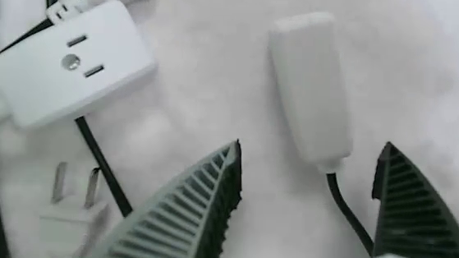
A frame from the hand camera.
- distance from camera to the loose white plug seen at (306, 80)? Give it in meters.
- The z-distance from the camera to the loose white plug seen at (306, 80) is 0.154 meters.
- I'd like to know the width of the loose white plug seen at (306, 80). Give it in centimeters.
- In reality, the loose white plug seen at (306, 80) is 2.7 centimeters wide.
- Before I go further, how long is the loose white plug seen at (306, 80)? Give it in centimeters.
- The physical length of the loose white plug seen at (306, 80) comes to roughly 6.7 centimeters.
